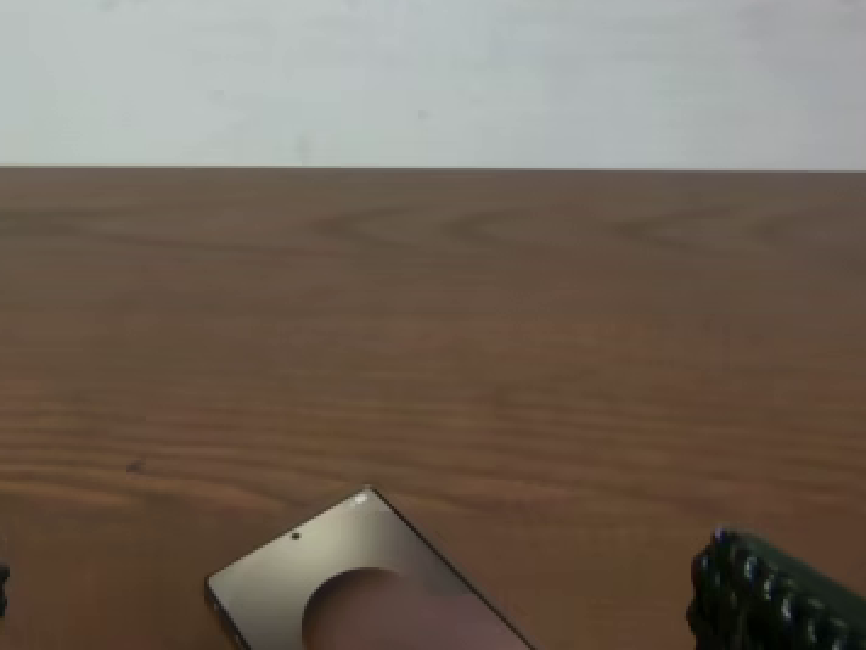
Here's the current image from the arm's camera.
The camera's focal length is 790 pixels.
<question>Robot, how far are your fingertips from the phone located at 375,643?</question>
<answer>18.5 cm</answer>
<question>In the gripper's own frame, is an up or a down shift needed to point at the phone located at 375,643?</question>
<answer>down</answer>
